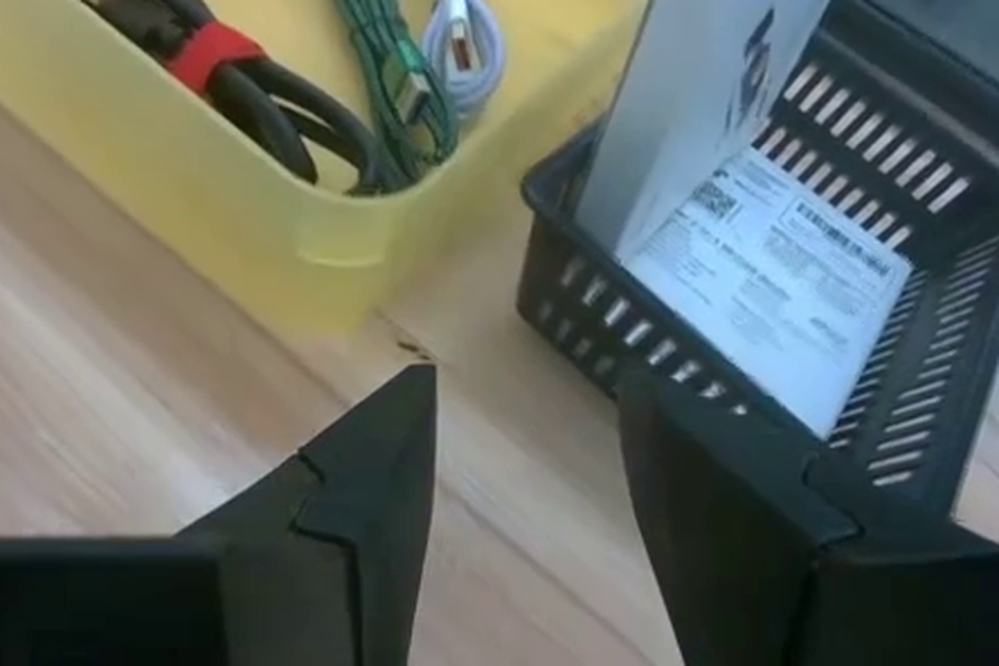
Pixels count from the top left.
**Which side of the photo is the white box at x=696, y=70 on, left or right?**
Right

**Turn this picture through a full turn: is the white box at x=696, y=70 then on the left or right of it?**
Right

